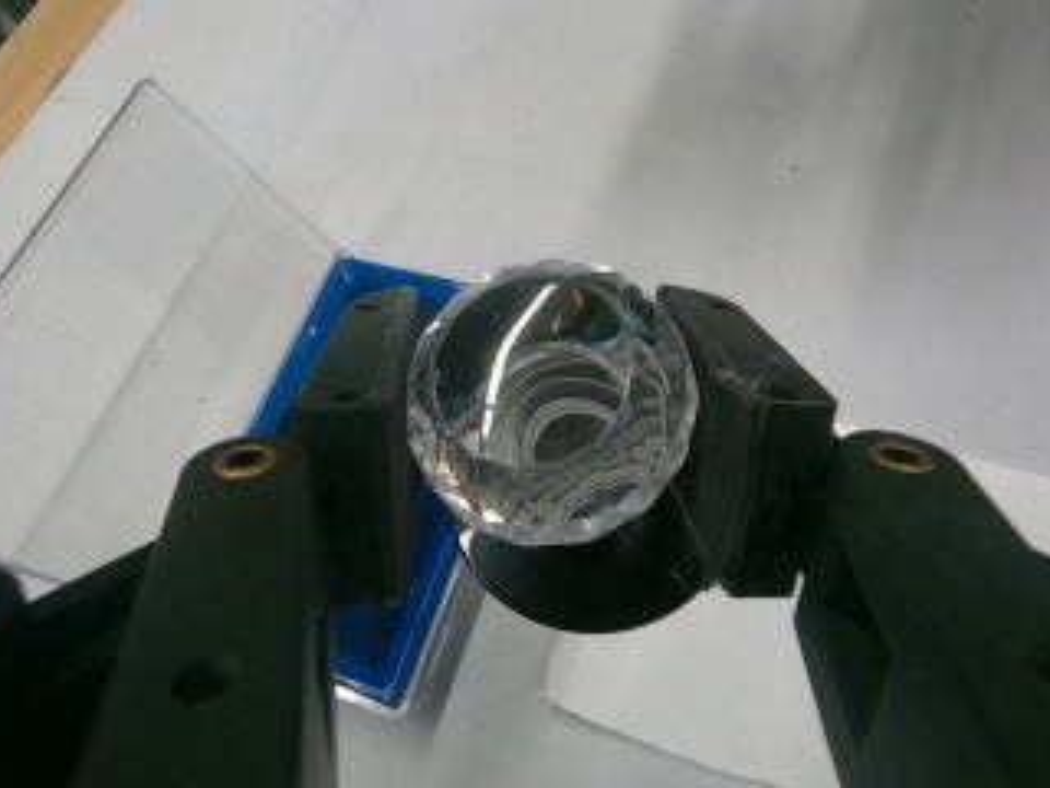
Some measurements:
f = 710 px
Prompt: Do you know how wide the faceted crystal knob at (x=552, y=385) is?
Response: The width of the faceted crystal knob at (x=552, y=385) is 3.6 cm.

